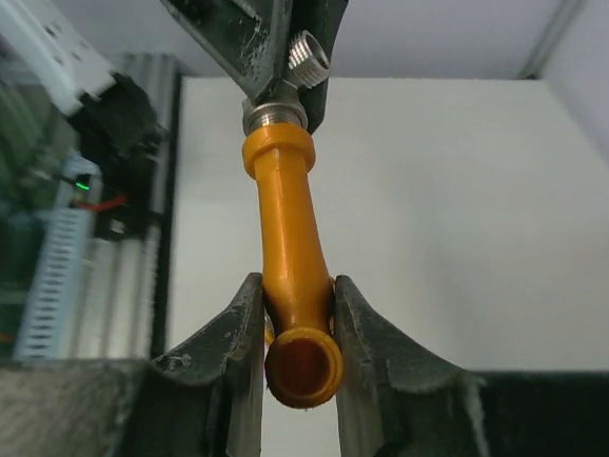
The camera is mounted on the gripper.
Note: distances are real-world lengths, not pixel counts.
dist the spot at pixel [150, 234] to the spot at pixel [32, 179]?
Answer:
roughly 201 mm
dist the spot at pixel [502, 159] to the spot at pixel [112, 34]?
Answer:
roughly 701 mm
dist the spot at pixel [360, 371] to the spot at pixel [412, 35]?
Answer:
roughly 837 mm
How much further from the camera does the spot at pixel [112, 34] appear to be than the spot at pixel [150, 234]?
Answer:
roughly 205 mm
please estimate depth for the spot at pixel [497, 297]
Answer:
roughly 516 mm
